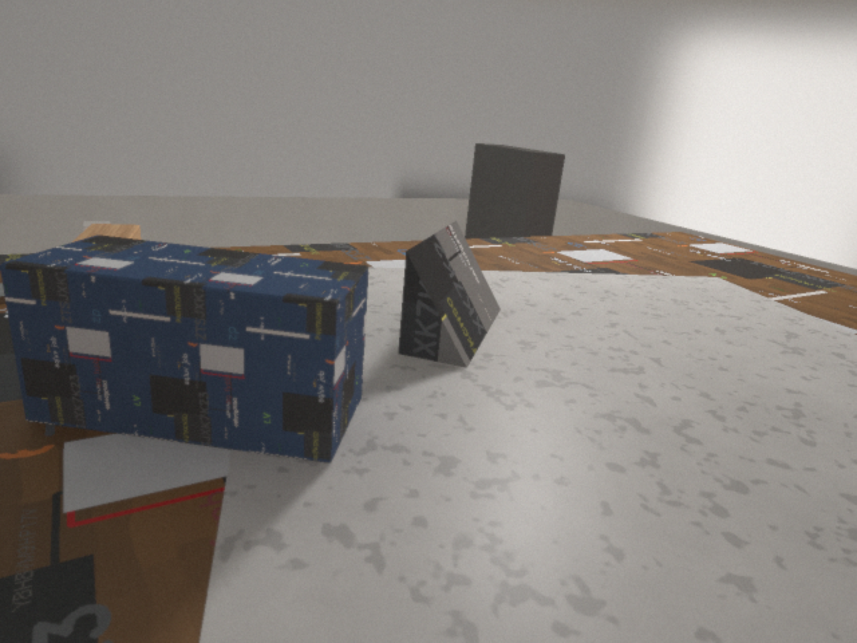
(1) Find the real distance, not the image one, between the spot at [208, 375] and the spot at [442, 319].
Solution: 13 cm
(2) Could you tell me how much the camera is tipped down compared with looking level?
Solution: 20 deg
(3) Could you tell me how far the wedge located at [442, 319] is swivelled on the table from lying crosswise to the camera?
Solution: 74 deg
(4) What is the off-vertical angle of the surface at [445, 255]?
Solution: 34 deg
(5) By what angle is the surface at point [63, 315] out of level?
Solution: 90 deg
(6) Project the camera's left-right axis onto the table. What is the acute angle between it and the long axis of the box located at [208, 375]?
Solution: 6 deg
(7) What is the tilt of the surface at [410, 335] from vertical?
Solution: 0 deg
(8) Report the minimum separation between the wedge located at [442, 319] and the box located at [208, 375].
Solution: 6 cm
